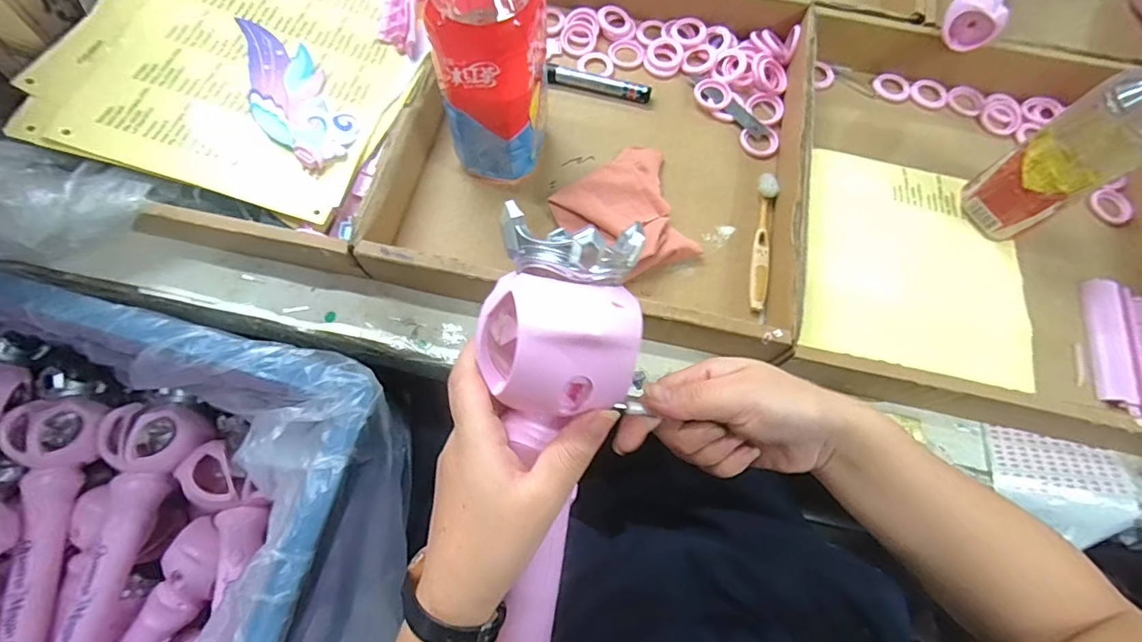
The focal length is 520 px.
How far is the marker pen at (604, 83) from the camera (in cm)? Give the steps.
Edges: (546, 73), (650, 95)
True size across the line of sight ≈ 10.8 cm
Apparent size = √((650 − 546)² + (95 − 73)²) = 106 px
Distance = focal length × true size / apparent size = 520 × 10.8 / 106 = 53.0 cm
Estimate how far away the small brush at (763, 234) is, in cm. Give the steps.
Edges: (770, 173), (756, 314)
True size across the line of sight ≈ 12.8 cm
Apparent size = √((770 − 756)² + (314 − 173)²) = 142 px
Distance = focal length × true size / apparent size = 520 × 12.8 / 142 = 46.9 cm
